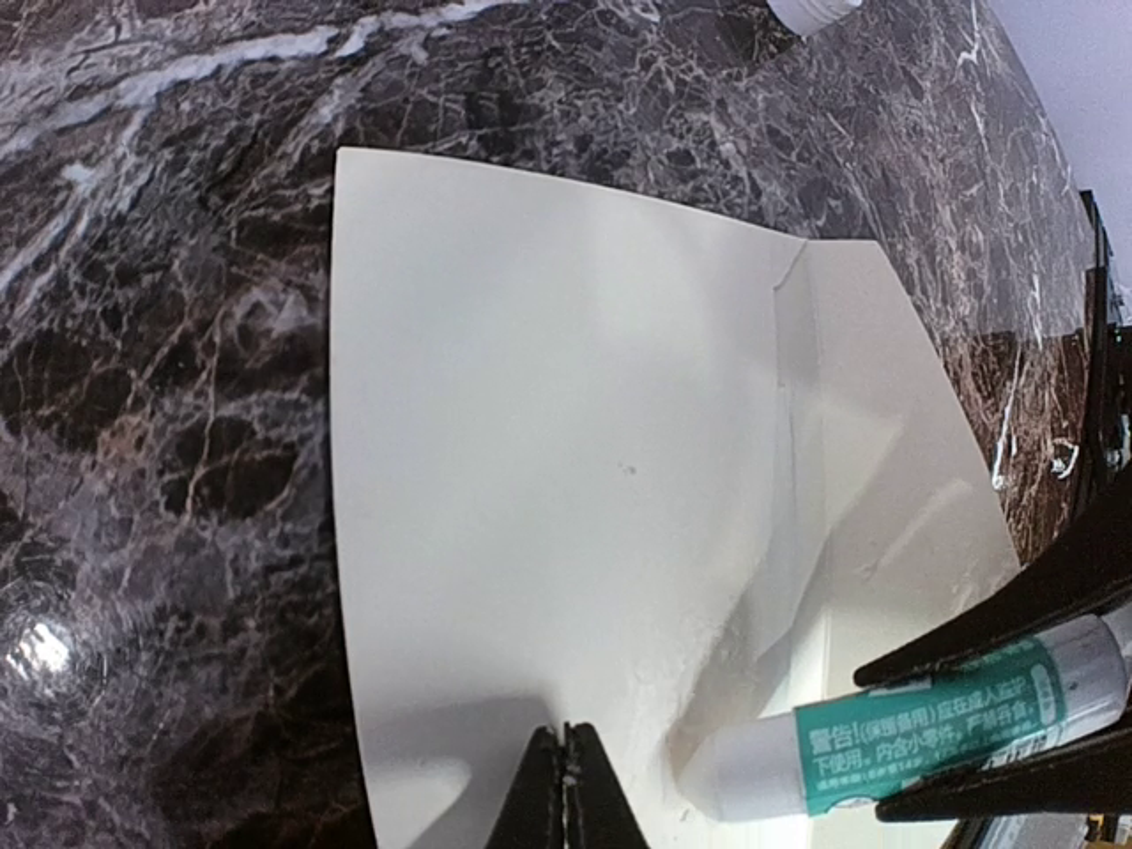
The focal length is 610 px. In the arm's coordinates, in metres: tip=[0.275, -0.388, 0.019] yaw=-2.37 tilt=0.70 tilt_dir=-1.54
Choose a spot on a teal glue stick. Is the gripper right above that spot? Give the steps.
Teal glue stick: at (1047, 690)
Going straight down, the gripper lands at: (552, 739)
Gap right in the picture ≈ 0.064 m
Gap up in the picture ≈ 0.005 m
Picture right, in the arm's axes = (cos(yaw), sin(yaw)) = (cos(-2.37), sin(-2.37)) = (-0.717, -0.697)
Picture up, in the arm's axes = (-sin(yaw), cos(yaw)) = (0.697, -0.717)
Move = gap right · picture right + gap up · picture up = 0.064 · (-0.717, -0.697) + 0.005 · (0.697, -0.717) = (-0.042, -0.048) m
Goal = tip + move = (0.275, -0.388) + (-0.042, -0.048) = (0.233, -0.436) m
Distance to move = √((-0.042)² + (-0.048)²) = 0.064 m
Lined up (within 0.02 m)? 0.064 ≥ 0.02, so no
